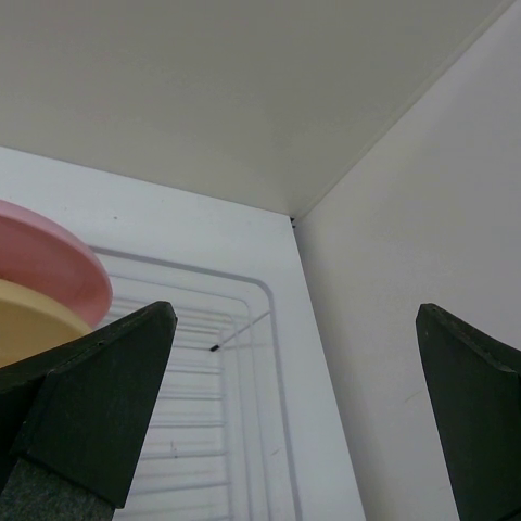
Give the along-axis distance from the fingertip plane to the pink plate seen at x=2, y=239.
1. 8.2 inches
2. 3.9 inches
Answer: 2
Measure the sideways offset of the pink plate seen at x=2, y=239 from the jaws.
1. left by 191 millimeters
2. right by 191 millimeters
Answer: 1
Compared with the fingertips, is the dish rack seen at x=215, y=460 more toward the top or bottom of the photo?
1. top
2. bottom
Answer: 2
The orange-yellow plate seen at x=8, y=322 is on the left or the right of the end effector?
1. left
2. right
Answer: 1
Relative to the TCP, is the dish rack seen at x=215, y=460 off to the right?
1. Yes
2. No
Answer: 2
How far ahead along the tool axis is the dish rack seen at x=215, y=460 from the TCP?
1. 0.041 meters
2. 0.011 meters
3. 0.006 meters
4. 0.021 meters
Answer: 1
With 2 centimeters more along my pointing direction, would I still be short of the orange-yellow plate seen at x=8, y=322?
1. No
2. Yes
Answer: 2
